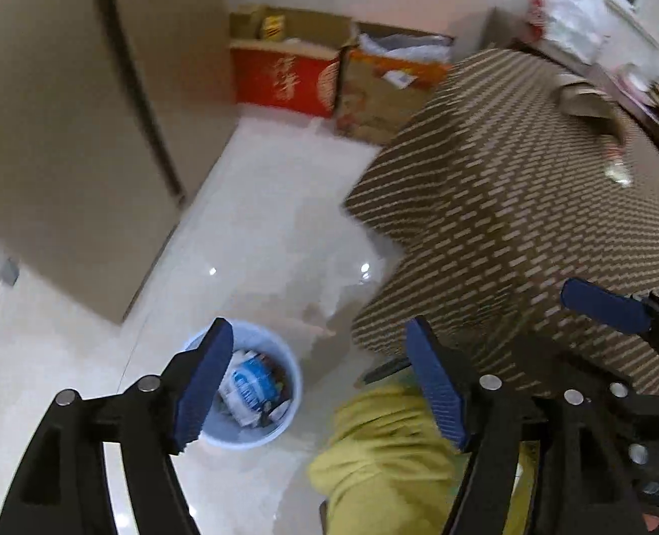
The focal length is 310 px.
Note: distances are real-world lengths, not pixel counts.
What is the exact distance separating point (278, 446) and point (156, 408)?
0.752 meters

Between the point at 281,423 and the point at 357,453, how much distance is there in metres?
0.254

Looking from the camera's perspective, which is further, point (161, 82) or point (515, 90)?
point (161, 82)

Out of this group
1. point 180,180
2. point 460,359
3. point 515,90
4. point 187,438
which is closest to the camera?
point 187,438

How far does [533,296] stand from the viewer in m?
0.149

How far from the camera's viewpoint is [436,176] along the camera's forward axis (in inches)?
9.74

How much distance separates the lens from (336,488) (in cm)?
30.7

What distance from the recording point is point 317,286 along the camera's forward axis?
0.883 metres

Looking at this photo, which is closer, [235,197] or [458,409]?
[458,409]

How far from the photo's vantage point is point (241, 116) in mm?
1150

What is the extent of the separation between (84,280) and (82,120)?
35.6cm

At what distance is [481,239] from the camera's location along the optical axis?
6.88 inches

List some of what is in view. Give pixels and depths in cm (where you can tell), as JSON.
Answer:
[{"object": "brown dotted cloth", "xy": [520, 209], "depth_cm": 16.9}, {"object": "tall beige fridge", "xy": [41, 133]}, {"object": "brown carton", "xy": [384, 93], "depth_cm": 91.7}, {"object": "red carton", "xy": [285, 80], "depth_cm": 103.8}, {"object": "small blurred scrap", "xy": [615, 173]}, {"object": "pale blue bin", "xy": [290, 397]}]

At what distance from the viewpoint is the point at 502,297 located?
0.168 metres

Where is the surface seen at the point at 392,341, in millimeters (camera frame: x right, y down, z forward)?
(62, 73, 294)

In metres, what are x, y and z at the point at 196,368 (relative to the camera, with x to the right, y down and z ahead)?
(-0.039, 0.031, 0.084)

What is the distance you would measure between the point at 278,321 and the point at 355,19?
113.4 cm

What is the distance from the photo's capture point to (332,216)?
3.234 feet
